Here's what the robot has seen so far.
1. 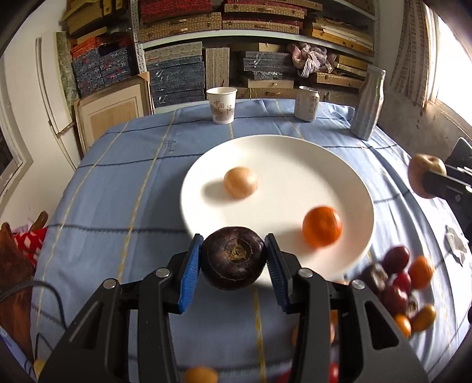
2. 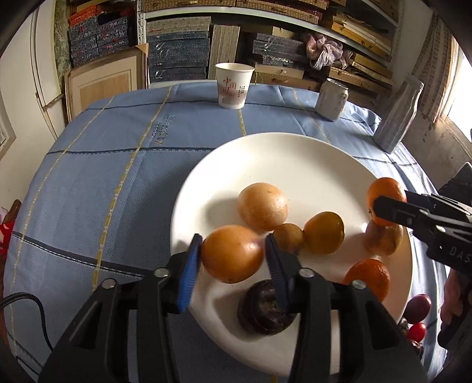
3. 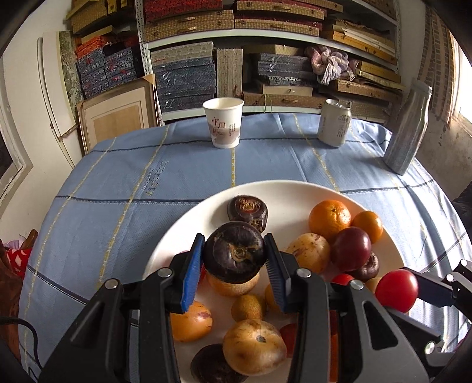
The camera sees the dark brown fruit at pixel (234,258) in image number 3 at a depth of 0.102 m.
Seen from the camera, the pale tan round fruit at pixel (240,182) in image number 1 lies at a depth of 0.225 m.
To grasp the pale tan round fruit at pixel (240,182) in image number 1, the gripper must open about 0.045 m.
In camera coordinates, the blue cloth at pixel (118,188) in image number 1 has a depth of 0.271 m.
